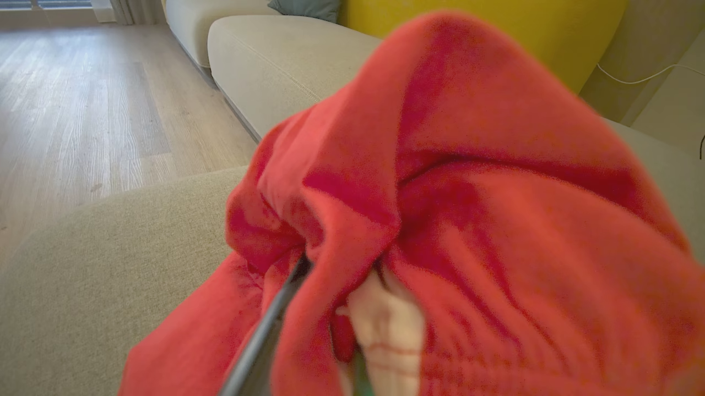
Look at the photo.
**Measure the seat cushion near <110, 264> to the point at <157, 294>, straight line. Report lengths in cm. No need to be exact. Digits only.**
6

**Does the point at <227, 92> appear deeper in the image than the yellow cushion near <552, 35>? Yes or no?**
Yes.

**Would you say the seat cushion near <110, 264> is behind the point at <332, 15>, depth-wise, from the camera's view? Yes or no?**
No.

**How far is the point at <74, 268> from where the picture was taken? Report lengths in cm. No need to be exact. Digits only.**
20

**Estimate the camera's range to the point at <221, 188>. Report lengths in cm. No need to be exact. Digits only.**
27

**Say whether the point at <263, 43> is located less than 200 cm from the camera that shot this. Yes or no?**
Yes.

